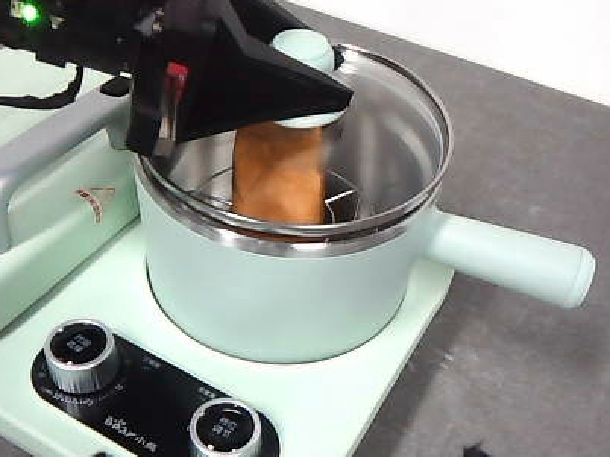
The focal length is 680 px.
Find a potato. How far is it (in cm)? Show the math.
Position in the image: (281, 175)
Endpoints: (234, 171), (325, 175)
Apparent span = √((325 − 234)² + (175 − 171)²) = 91 px
Real span ≈ 4.6 cm
Depth = focal length × real span ÷ apparent span = 680 × 4.6 ÷ 91 = 34.4 cm
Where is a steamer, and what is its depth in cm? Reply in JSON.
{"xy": [290, 287], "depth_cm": 31.1}
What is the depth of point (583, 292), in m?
0.331
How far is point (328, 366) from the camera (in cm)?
35.9
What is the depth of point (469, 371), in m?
0.433
